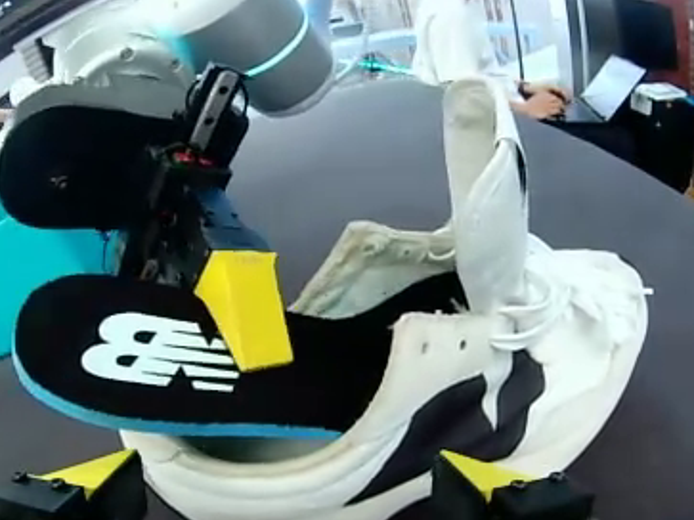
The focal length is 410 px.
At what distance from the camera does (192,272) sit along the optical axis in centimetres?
13.8

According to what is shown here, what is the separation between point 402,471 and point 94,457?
21.9 cm

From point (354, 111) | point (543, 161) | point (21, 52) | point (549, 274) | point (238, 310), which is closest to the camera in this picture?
point (238, 310)

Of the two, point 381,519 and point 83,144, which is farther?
point 381,519

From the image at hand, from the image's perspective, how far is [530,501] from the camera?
0.218 feet

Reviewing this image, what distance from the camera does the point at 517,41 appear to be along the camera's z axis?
1.605 metres

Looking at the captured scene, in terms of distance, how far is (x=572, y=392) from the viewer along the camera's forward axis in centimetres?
16.0

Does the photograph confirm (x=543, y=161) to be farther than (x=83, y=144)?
Yes

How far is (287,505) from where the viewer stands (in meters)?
0.111

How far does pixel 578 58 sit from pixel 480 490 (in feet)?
6.415

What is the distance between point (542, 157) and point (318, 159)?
0.312 meters

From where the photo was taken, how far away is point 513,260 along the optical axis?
0.129m

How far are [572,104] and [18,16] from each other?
697.9cm

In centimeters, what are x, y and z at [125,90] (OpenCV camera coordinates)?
(-10.6, -8.8, 16.7)

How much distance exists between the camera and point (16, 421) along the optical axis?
248 millimetres

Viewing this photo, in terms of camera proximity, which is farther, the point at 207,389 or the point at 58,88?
the point at 58,88

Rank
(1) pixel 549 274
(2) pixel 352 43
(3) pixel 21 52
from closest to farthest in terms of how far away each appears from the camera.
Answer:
(1) pixel 549 274, (2) pixel 352 43, (3) pixel 21 52

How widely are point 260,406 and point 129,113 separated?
0.131 m

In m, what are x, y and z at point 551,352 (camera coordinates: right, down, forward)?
(0.091, 0.038, 0.159)

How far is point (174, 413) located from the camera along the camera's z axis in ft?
0.311

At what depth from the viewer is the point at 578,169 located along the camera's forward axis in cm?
43.4

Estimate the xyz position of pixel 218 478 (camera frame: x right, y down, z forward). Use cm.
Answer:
(-3.7, 6.6, 10.5)

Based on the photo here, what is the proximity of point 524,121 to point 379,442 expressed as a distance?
0.614 meters
